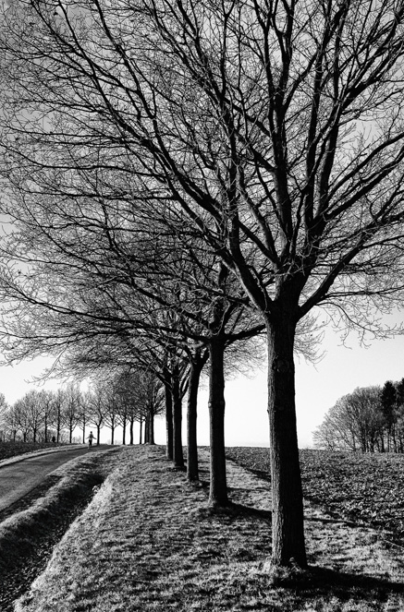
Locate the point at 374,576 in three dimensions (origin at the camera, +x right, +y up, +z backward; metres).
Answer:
(2.21, -3.44, -6.54)

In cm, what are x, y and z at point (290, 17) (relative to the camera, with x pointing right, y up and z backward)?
(116, 380, -609)

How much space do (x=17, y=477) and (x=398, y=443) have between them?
2591 inches

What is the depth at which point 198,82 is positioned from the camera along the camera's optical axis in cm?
560

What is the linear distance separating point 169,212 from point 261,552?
5.59 metres

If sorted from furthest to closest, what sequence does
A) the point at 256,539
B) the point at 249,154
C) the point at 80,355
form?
1. the point at 80,355
2. the point at 256,539
3. the point at 249,154

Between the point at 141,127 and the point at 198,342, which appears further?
the point at 198,342

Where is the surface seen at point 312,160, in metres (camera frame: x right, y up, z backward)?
(1.63, 2.16, -7.02)

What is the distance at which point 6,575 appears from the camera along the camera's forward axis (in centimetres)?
909

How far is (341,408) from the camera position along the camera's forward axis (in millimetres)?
81794

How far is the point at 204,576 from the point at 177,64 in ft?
22.7

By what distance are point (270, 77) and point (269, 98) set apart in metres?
0.26

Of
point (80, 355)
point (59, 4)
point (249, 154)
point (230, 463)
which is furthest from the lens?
point (230, 463)

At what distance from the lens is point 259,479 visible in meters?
15.4

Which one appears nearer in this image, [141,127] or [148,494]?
[141,127]

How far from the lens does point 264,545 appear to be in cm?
849

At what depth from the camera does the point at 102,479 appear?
21620 millimetres

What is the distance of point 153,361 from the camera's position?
1832cm

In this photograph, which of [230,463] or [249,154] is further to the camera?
[230,463]

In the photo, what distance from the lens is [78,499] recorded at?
16771mm

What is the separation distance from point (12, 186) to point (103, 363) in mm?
8609

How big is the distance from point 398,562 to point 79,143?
7211 millimetres

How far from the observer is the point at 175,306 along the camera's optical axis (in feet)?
27.7
